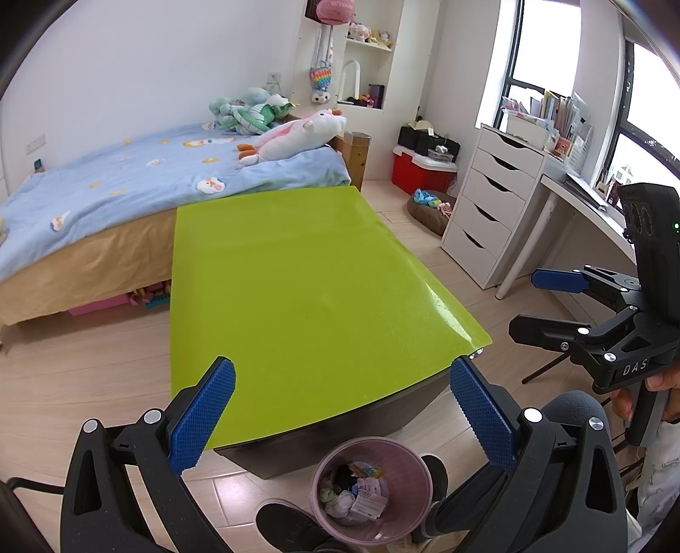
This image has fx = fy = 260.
<question>For this image, determine the depth of pixel 463,170. Answer in cm. Answer in JSON.</question>
<answer>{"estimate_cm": 161.9}</answer>
<question>What margin of depth does pixel 432,203 have over pixel 498,138? Answer in cm. Answer in JSON.</question>
<answer>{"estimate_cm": 64.1}</answer>
<question>Depth reading at pixel 524,222? Answer in cm. Answer in JSON.</question>
<answer>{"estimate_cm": 85.4}</answer>
